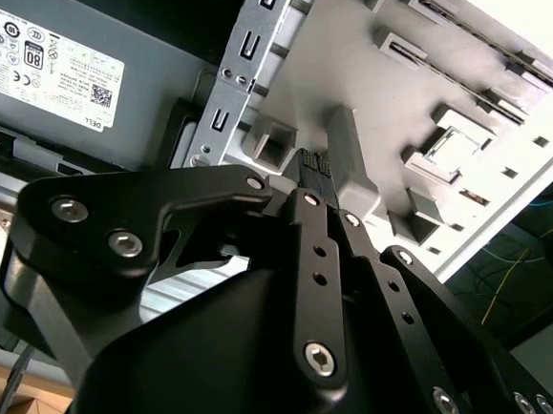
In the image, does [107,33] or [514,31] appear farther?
[514,31]

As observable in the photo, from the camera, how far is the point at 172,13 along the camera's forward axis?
21.8 centimetres

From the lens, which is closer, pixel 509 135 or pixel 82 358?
pixel 82 358

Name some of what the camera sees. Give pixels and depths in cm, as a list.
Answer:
- tray [363,78]: 32.7 cm
- blocky grey upright post [349,160]: 25.7 cm
- cpu [455,152]: 34.7 cm

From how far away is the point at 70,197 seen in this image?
7.8 centimetres

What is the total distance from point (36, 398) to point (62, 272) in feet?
3.802

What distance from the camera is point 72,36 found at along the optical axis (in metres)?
0.177

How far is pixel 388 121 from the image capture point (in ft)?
1.141

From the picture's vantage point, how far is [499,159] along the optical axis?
369 mm

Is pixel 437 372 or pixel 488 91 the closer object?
pixel 437 372

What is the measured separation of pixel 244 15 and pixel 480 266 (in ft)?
5.325

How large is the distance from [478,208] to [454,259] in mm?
76

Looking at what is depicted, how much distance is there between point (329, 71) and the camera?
32.6cm

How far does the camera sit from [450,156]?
349 mm

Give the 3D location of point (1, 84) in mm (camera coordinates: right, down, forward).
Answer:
(-140, -63, 193)

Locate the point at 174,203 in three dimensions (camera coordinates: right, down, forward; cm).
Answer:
(-2.4, -0.1, 9.1)

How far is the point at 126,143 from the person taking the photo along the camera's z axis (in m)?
0.207

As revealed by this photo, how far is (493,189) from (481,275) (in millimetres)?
1333
